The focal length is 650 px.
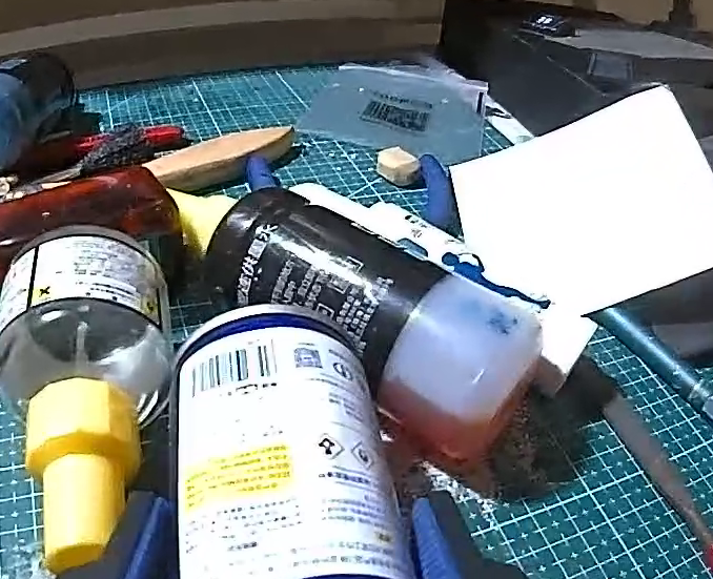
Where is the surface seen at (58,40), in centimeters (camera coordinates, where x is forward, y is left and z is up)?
(35.4, 18.0, 15.9)

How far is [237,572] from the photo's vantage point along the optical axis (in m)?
0.091

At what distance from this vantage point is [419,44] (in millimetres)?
419

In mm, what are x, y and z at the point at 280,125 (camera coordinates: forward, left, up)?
(308, 36, 80)

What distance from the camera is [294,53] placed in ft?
1.277

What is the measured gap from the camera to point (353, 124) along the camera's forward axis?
1.020 feet

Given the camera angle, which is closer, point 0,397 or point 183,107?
point 0,397

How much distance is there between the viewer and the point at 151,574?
93 mm

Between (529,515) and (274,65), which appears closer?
(529,515)

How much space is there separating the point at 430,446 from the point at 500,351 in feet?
0.097

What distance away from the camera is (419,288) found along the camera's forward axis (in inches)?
6.07

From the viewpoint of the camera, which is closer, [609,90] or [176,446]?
[176,446]

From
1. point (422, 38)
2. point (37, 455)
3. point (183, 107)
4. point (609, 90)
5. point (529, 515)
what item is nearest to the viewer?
point (37, 455)

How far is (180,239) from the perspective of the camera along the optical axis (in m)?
0.188

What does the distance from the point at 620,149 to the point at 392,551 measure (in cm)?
18.4

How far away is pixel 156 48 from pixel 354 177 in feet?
0.603

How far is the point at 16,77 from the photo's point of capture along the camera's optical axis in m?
0.229

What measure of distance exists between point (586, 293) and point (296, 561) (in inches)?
6.15

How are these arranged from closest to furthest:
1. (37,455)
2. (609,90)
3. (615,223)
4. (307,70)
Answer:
(37,455) < (615,223) < (609,90) < (307,70)

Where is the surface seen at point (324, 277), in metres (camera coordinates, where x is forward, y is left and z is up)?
(0.161, 0.008, 0.003)

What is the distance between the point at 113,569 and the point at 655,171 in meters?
0.211

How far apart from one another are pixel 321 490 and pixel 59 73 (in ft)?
0.829

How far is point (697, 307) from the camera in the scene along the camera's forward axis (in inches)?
8.28
